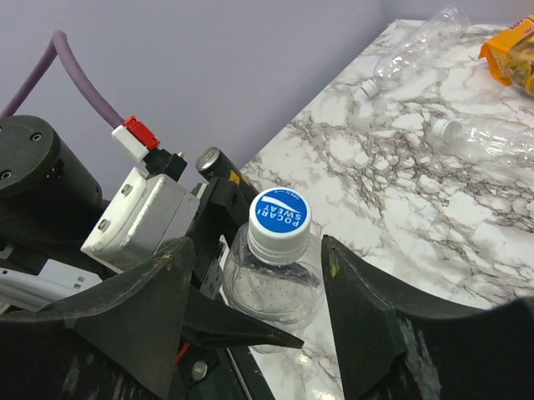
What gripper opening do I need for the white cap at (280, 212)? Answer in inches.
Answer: Measured across, the white cap at (280, 212) comes to 1.1 inches.
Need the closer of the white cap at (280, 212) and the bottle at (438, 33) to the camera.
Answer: For the white cap at (280, 212) versus the bottle at (438, 33), closer to the camera is the white cap.
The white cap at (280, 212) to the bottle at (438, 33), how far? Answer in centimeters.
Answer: Straight-line distance, the white cap at (280, 212) to the bottle at (438, 33): 64.5 centimeters.
